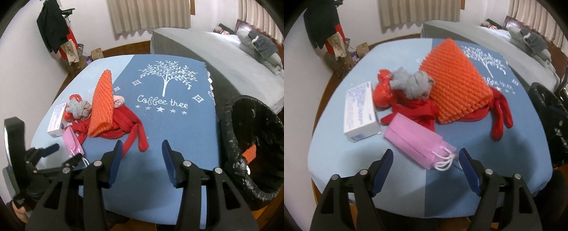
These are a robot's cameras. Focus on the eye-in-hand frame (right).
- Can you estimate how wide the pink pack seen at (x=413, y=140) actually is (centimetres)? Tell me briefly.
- Somewhere near 4.2 cm.
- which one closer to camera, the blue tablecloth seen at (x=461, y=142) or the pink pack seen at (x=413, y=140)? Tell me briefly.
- The pink pack, I think.
